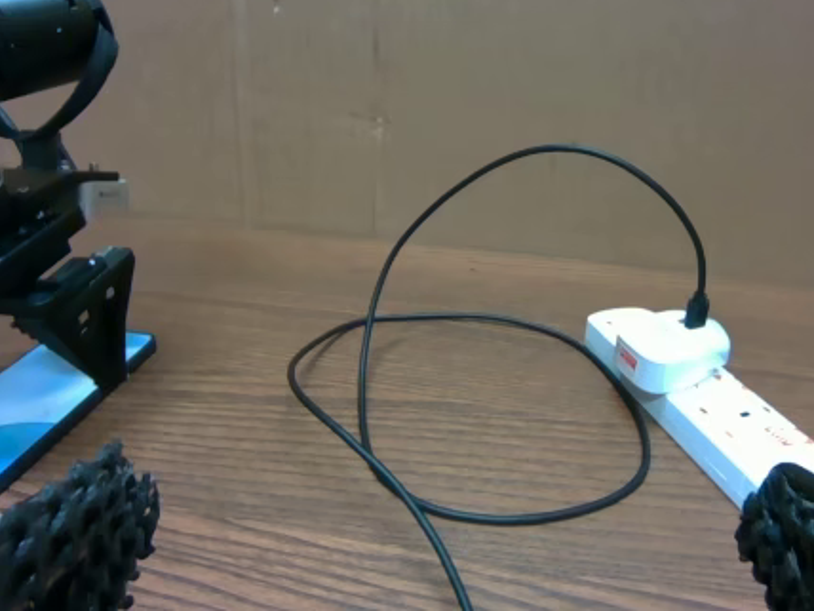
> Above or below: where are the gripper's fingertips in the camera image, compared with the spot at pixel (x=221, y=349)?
below
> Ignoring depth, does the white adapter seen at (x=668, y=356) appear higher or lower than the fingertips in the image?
higher
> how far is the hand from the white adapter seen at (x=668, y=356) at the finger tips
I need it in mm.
314mm
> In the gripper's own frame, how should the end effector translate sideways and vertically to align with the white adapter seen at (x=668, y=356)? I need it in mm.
126mm right; 138mm down
